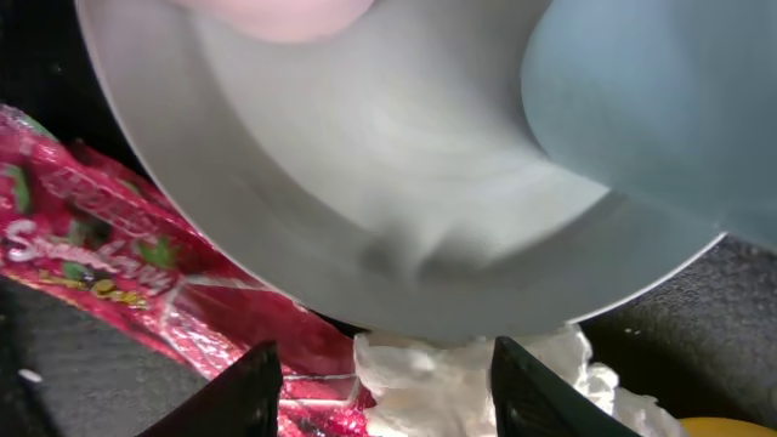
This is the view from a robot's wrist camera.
Prompt: How far does the hand need to go straight ahead to be even with the plate at <389, 183> in centimetres?
Response: 4.3 centimeters

Prompt: What distance lies between the red snack wrapper at <109, 268> and the tips of the gripper in centimetres?
Response: 8.2 centimeters

Prompt: aim check on the plate at <389, 183>, tolerance 1.6 centimeters
Write 1 for yes and 0 for no.
Response: 0

